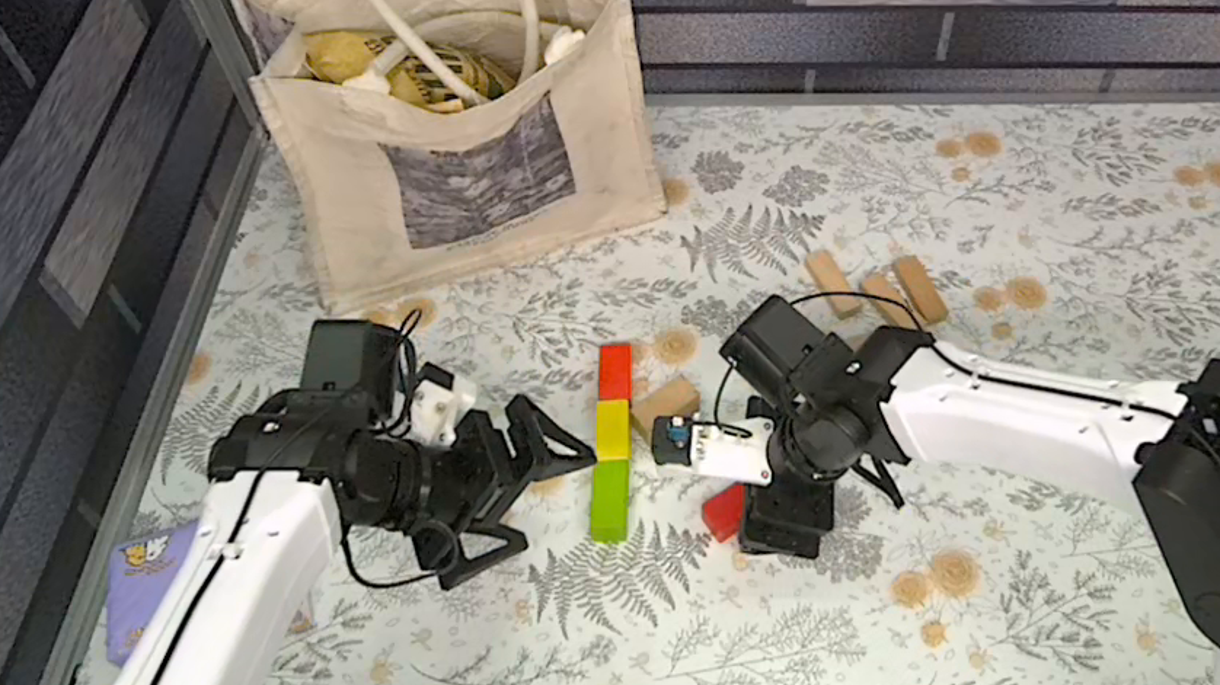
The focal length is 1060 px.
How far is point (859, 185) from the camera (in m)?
1.161
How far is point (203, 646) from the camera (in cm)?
47.5
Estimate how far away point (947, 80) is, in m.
1.268
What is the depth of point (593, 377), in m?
0.993
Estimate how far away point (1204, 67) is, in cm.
124.9
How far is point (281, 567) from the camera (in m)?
0.522
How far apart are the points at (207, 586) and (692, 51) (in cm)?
83.5
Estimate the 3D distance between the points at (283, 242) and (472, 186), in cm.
30.8
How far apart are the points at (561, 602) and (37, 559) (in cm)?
43.4
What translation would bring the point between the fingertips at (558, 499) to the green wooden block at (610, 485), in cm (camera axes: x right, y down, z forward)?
2.9, 2.0, 11.4
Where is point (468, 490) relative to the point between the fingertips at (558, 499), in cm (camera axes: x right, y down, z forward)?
-4.9, -3.1, -8.6
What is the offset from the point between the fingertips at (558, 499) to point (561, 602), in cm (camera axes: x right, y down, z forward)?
-0.7, 10.4, 6.5
